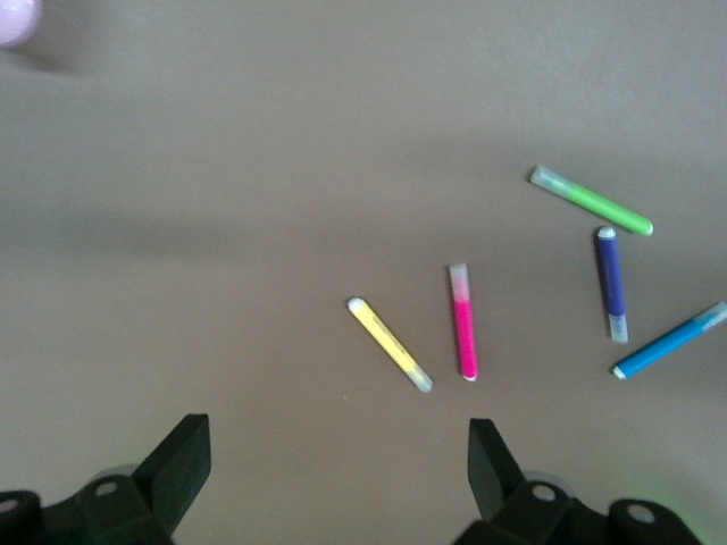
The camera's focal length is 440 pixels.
Q1. Which direction, right or left, gets the blue marker at (607, 233) over to the pink marker at (458, 271)?
A1. left

Q2. With the yellow marker at (359, 309) as the goal, is the required motion of the blue marker at (607, 233) to the left or to the right in the image?
A2. left

Q3. Looking at the photo, should the gripper move up or down to increase its distance from the blue marker at (607, 233)?
A3. down

